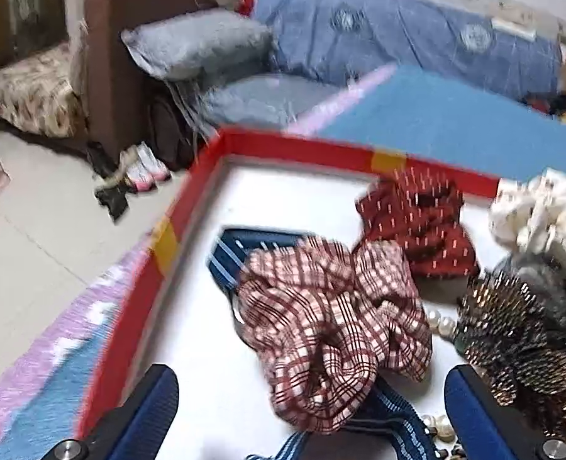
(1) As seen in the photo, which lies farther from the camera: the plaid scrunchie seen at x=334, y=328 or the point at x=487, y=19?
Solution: the point at x=487, y=19
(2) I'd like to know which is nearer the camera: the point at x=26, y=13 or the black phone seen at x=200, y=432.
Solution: can't see any black phone
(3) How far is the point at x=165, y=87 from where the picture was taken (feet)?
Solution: approximately 5 ft
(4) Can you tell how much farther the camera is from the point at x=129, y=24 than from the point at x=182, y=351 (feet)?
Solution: approximately 4 ft
